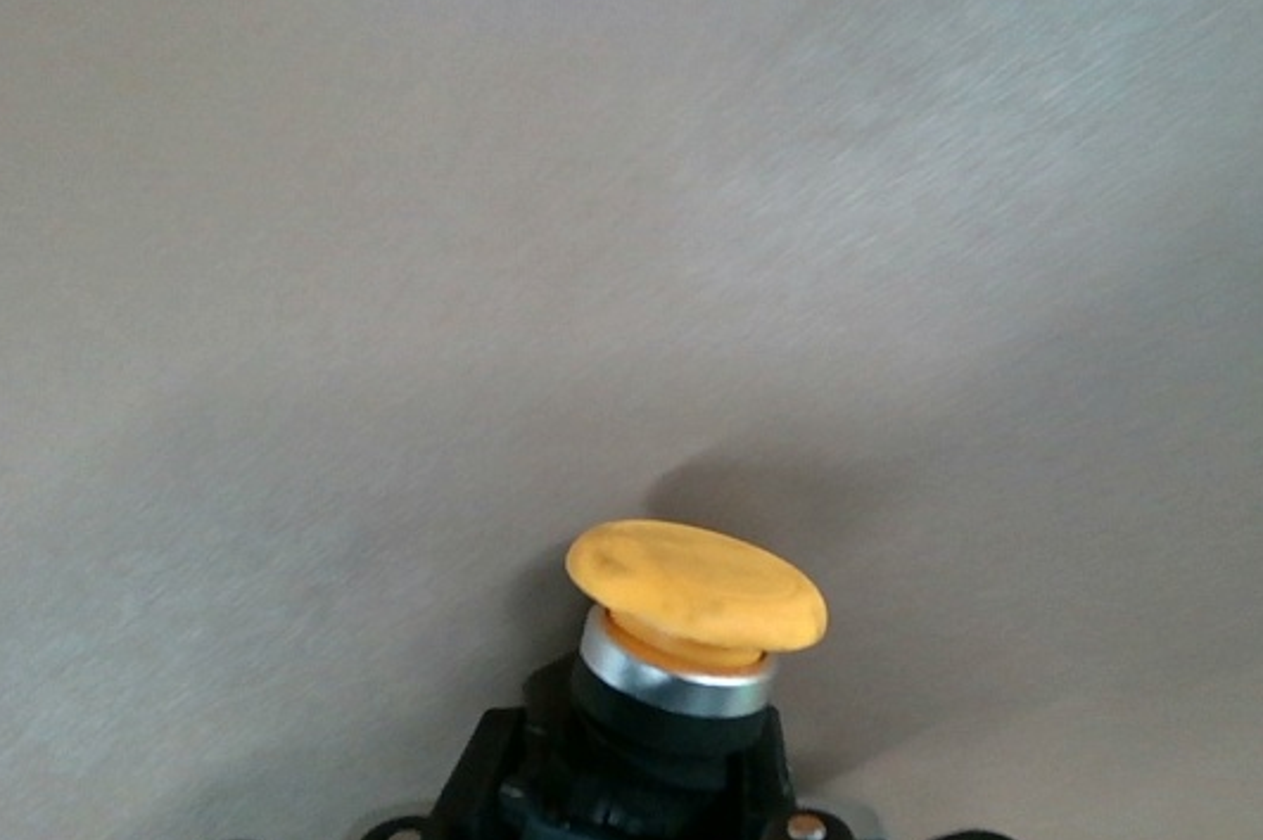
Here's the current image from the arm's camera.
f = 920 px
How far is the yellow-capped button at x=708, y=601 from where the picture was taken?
Looks like 12.4 centimeters.

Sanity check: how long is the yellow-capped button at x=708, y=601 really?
I'd put the yellow-capped button at x=708, y=601 at 3.7 centimeters.

